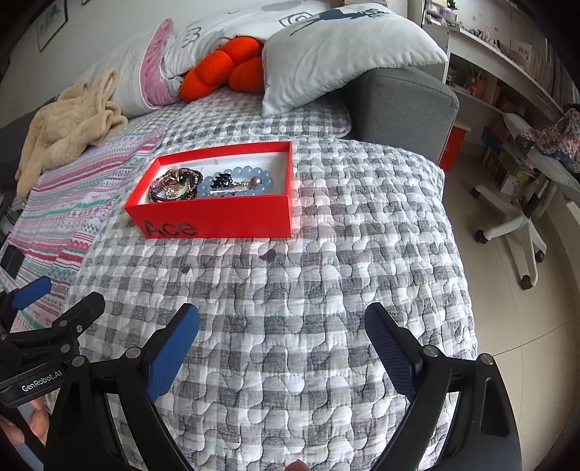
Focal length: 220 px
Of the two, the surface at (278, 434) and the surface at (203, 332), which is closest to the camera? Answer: The surface at (278, 434) is the nearer one.
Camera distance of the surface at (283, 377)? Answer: It's 147 millimeters away.
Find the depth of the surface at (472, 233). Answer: Looks like 679 millimeters.
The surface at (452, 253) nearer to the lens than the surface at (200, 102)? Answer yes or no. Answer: Yes
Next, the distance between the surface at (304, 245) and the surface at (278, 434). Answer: I'd say 172 millimeters.
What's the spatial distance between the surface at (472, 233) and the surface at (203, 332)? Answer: I'd say 1007 millimeters.
